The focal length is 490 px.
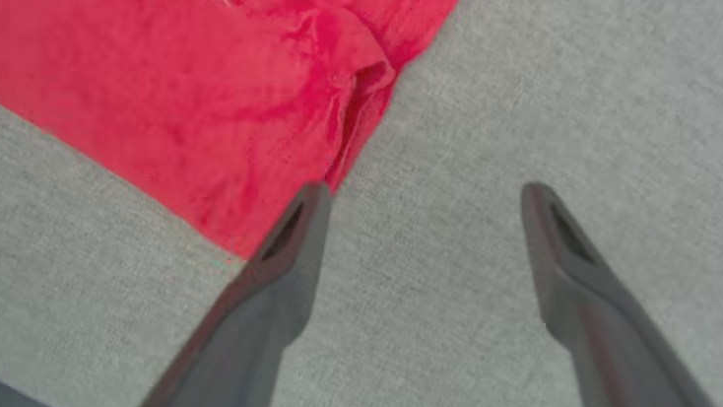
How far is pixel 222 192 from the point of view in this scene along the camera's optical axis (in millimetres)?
184

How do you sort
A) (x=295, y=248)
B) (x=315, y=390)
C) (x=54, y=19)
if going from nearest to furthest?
(x=295, y=248) < (x=54, y=19) < (x=315, y=390)

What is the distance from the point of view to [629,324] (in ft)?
0.229

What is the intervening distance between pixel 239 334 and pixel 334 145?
0.367ft

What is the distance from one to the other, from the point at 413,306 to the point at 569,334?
0.122 metres

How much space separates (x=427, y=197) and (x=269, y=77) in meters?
0.074

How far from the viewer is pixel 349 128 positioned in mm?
178

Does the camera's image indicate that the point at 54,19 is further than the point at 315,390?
No

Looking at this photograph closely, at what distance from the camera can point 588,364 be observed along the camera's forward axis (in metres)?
0.071

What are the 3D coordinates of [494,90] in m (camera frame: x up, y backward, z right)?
(0.044, -0.180, 0.051)

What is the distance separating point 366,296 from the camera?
197 millimetres

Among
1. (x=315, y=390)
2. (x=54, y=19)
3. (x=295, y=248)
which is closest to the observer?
(x=295, y=248)

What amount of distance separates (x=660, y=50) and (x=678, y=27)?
13 mm

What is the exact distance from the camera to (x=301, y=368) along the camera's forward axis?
0.207 meters

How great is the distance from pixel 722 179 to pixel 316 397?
0.198 metres

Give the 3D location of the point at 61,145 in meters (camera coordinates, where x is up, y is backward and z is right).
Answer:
(0.021, -0.184, -0.107)

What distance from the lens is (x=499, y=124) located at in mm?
182

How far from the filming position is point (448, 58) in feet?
0.579

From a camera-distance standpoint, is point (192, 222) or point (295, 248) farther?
point (192, 222)

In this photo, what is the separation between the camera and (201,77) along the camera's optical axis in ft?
0.574

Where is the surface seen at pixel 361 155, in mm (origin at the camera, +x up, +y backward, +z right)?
(18, -183, 0)

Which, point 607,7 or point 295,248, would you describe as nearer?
point 295,248

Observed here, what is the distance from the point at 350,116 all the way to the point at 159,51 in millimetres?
69
